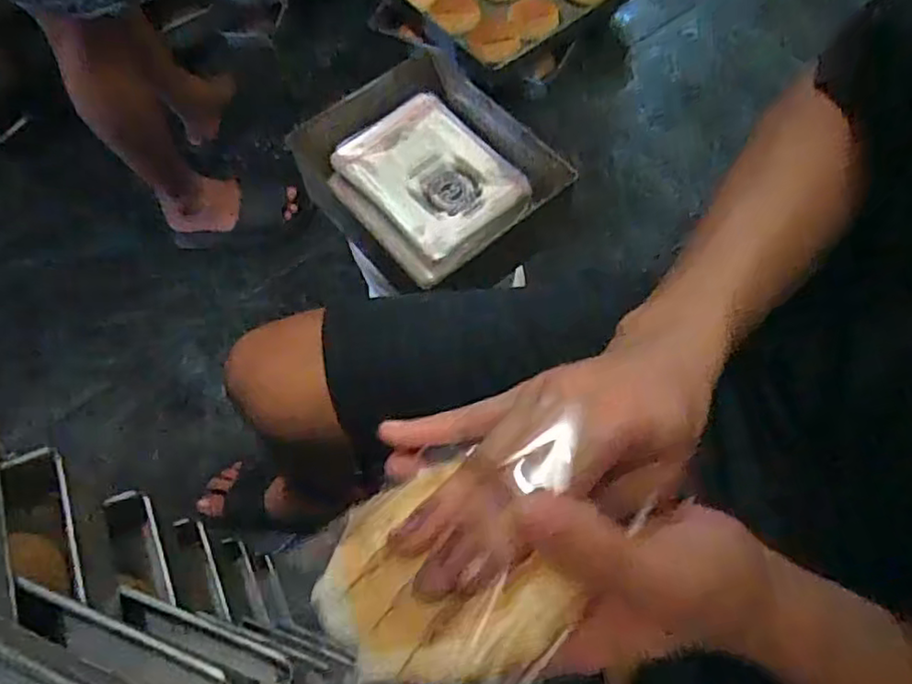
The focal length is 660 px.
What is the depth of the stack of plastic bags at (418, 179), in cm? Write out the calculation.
Edges: (372, 124), (487, 246)
Physical size ≈ 19.3 cm
Size in pixels = sqrt((487 - 372)^2 + (246 - 124)^2) = 168 px
Depth = focal length * physical size / size in pixels = 660 * 19.3 / 168 = 75.8 cm
